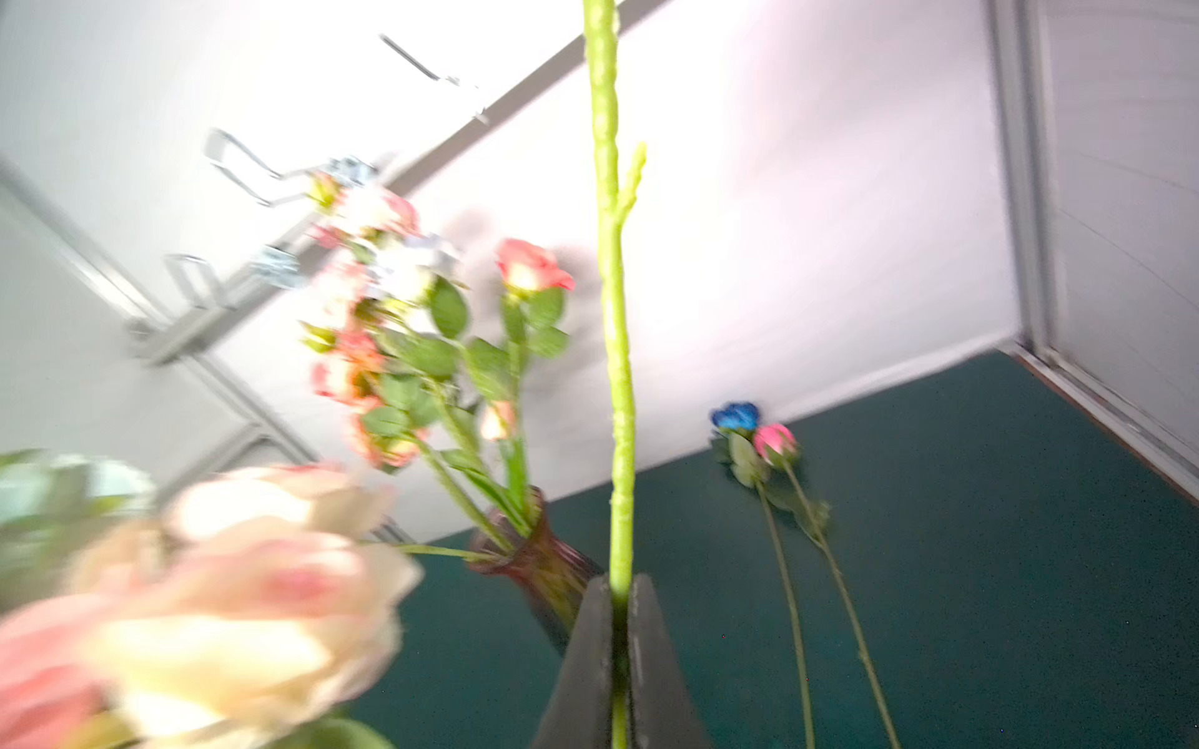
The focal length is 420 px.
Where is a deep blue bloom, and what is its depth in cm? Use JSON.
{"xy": [734, 414], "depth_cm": 65.2}
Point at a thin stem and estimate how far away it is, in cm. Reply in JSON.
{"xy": [789, 588], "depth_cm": 46.0}
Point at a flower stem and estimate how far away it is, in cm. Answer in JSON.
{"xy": [818, 534], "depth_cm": 48.6}
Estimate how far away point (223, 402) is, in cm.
76.0
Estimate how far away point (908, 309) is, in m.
0.58
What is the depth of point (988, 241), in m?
0.53
